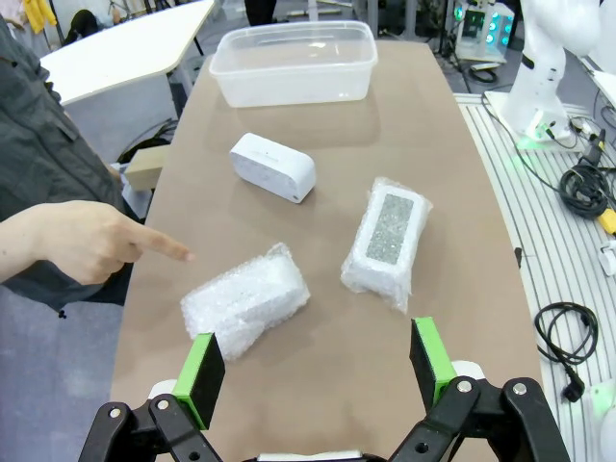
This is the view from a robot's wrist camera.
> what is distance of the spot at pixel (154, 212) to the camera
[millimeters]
567 millimeters
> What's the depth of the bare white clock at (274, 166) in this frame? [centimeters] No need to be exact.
50 centimeters
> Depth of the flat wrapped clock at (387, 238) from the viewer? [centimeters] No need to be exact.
44 centimeters
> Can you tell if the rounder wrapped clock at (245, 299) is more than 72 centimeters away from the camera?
no
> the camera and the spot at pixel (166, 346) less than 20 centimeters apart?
no
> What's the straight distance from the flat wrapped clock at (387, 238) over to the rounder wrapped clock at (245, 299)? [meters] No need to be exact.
0.19 meters
